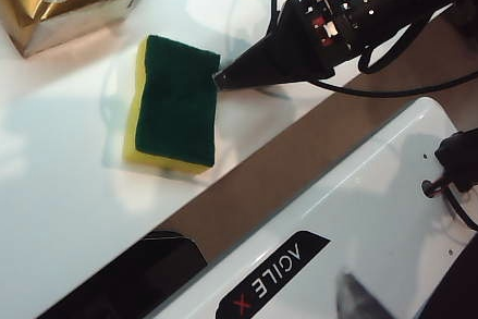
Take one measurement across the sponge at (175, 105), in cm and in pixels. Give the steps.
Real size ≈ 10.6 cm
Opposite edges: (166, 168), (184, 44)
Size in the image = sqrt((184 - 166)^2 + (168 - 44)^2) = 125 px
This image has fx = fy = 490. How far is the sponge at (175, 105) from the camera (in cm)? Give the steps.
Depth = focal length * real size / size in the image = 490 * 10.6 / 125 = 41.6 cm
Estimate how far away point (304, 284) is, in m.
0.437
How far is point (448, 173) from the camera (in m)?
0.565
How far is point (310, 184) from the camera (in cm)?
49.4
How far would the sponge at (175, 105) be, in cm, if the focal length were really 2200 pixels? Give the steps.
Depth = focal length * real size / size in the image = 2200 * 10.6 / 125 = 186.6 cm
